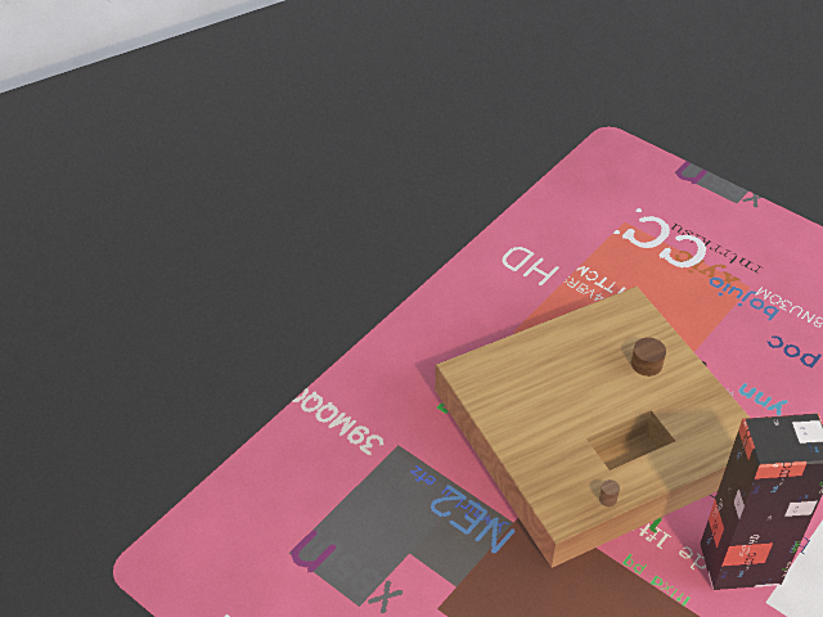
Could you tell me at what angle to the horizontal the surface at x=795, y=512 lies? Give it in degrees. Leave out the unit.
90

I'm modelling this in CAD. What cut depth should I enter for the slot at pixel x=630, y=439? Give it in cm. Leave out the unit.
1.9

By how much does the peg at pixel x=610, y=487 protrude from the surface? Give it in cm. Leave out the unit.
1.0

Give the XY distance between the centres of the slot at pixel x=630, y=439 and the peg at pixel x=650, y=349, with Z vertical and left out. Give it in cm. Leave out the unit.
5.1

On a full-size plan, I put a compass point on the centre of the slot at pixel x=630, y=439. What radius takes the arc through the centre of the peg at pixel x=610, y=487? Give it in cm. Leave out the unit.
3.8

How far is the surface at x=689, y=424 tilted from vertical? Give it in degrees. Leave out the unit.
90

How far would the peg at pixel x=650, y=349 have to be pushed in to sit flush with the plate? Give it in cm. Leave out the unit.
1.2

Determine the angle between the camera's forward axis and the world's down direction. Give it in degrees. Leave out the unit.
42

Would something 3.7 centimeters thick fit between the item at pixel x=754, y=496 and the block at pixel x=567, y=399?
no

